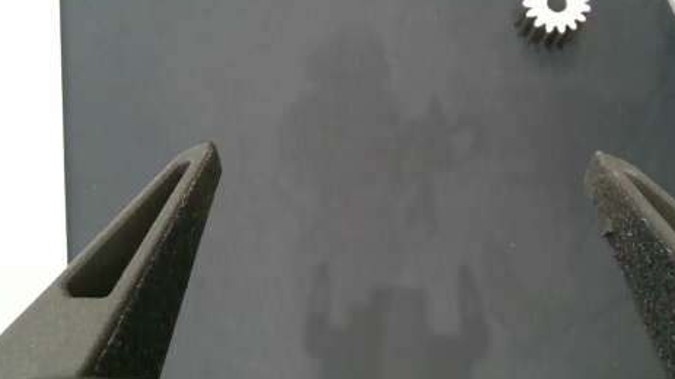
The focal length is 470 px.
Camera-to-spot at (662,153) range? Answer in mm.
Roughly 354 millimeters.
What's the distance from my viewpoint to the spot at (410,26)? Answer in mm.
Roughly 393 millimeters.
Could you tell me how far apart the spot at (410,26) and the spot at (525,99) really are? Answer in mm.
Roughly 113 millimeters.
depth from camera for the spot at (318,180)
Answer in mm.
Roughly 381 millimeters.
Checking: how far is the spot at (77,73) from my camera right now? Answer in mm.
Roughly 418 millimeters.
How far is the spot at (72,137) from me, looking through this camera? Answer in mm.
Roughly 408 millimeters.
Kindly provide the distance between the spot at (184,133) and the spot at (72,137). Answer in mm.
Roughly 97 millimeters.
